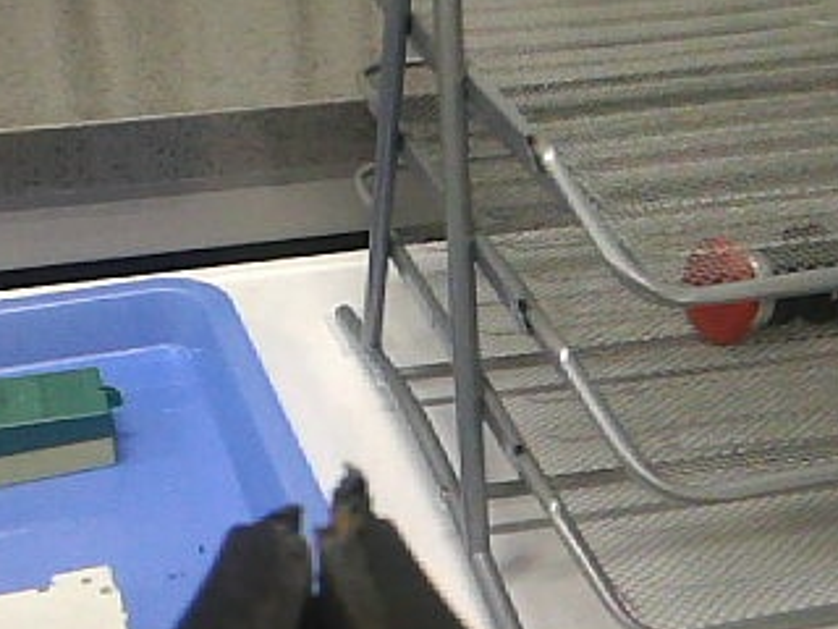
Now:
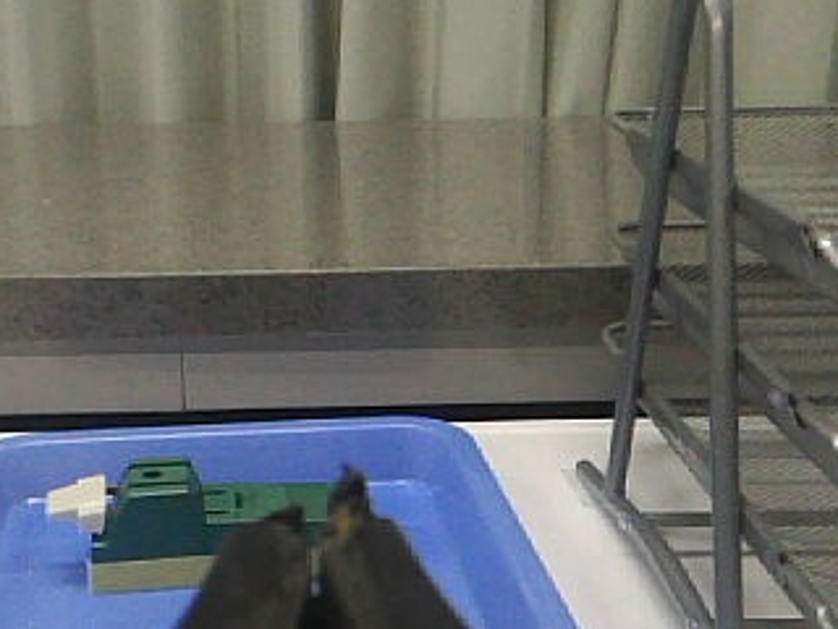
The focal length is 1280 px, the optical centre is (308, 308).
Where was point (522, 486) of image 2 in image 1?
[278, 340]
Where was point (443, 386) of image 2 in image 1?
[197, 225]
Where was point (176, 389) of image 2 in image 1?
out of view
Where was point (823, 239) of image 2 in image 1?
[546, 152]
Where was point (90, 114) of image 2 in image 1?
out of view
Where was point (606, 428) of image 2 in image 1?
[362, 266]
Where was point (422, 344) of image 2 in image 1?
[176, 190]
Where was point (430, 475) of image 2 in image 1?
[188, 339]
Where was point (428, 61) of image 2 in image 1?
out of view
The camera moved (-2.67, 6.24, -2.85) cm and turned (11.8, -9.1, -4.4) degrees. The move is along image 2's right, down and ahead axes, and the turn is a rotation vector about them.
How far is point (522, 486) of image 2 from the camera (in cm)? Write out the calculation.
In image 1: (278, 340)
Lens distortion: small
With the camera's turn undone = (278, 340) rotated by (-11.8, 9.1, 4.4) degrees = (472, 616)
Disparity in y = 616 − 486 = 130 px
Pixels from centre = 616 − 308 = 308 px
Depth = (focal length × move down − pixels from centre × move ahead) / disparity = (1280 × 6.24 − 308 × (-2.85)) / 130 = (7987.2 − (-877.8)) / 130 = 8865 / 130 = 68.2 cm
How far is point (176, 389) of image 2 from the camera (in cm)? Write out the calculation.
In image 1: out of view, so can't triangulate
Estimated depth ≈ 77.5 cm
